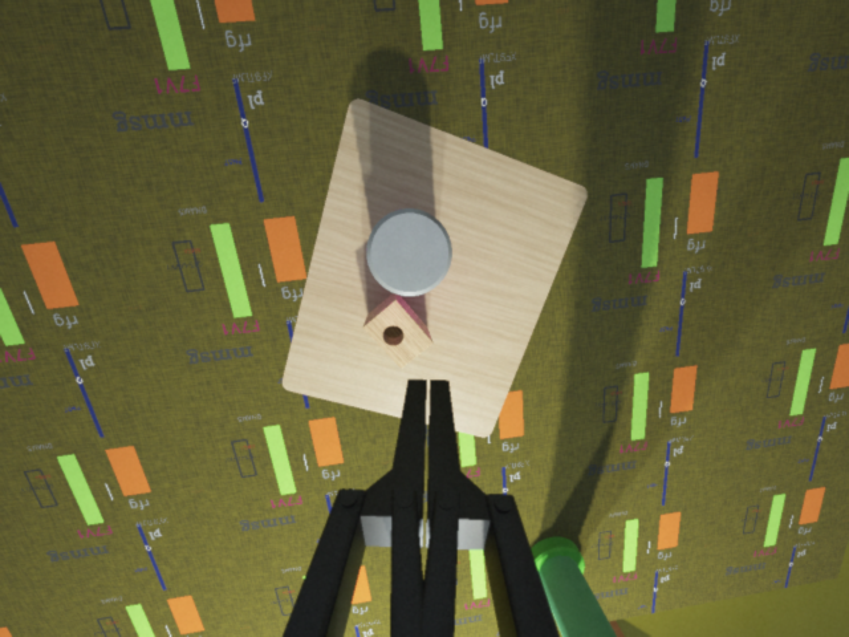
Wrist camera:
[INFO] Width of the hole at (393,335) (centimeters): 2.3
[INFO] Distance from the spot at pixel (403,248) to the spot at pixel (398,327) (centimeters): 12.1
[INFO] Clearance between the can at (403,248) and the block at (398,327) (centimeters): 1.3
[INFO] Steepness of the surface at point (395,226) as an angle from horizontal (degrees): 0
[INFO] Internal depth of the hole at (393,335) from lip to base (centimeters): 2.9
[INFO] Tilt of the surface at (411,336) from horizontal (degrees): 1
